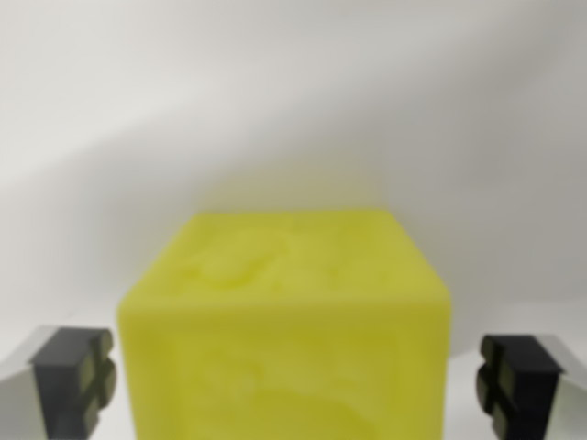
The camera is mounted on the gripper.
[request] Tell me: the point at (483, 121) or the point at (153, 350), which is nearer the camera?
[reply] point at (153, 350)
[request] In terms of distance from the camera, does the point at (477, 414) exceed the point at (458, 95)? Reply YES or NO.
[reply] YES
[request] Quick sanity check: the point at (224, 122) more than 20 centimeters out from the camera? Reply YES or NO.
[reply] NO
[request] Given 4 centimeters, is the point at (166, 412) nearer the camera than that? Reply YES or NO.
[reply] NO
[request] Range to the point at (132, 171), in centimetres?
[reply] 12.0
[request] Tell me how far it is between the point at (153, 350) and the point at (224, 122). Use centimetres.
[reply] 6.1
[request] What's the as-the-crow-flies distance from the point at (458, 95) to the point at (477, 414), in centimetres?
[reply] 9.3
